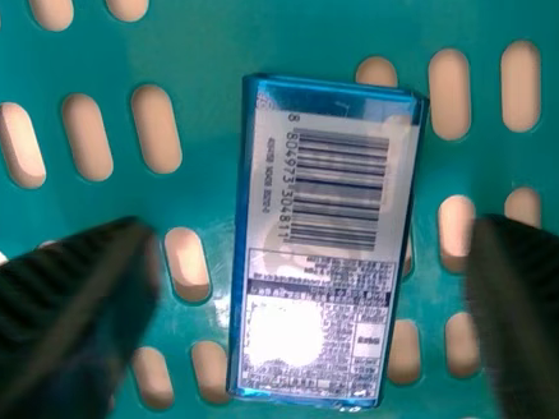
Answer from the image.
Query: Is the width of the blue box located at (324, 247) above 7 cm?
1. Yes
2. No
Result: 2.
